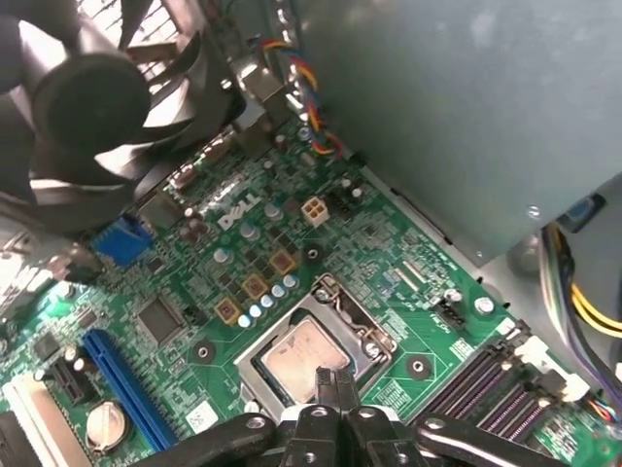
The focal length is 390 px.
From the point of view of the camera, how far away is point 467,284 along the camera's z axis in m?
0.19

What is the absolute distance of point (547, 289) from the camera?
0.584 ft

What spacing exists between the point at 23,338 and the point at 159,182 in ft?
0.43

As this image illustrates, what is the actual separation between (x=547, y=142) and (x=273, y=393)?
151 millimetres

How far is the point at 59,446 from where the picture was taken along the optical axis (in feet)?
0.59

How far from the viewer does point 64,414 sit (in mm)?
195

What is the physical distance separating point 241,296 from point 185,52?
0.12 m

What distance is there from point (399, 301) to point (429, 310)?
0.048 ft

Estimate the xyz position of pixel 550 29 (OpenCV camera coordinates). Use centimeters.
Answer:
(4.9, -4.3, 7.8)

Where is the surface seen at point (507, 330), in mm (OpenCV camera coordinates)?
(92, 43, 179)

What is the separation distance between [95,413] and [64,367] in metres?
0.03

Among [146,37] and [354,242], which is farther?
[354,242]

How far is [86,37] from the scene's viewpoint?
11.1 centimetres

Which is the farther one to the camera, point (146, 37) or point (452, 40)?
point (146, 37)

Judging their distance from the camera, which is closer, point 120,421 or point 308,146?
point 120,421

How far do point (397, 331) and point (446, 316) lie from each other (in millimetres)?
24

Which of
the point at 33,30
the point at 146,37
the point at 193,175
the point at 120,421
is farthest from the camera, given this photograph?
the point at 193,175

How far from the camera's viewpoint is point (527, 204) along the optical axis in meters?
0.13

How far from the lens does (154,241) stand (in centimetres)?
21.3

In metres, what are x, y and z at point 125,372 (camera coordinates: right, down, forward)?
(-0.093, 0.067, 0.191)

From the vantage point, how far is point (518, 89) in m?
0.10

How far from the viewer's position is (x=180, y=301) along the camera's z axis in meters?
0.20

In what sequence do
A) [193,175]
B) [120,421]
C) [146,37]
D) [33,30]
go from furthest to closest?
[193,175] > [120,421] > [146,37] > [33,30]
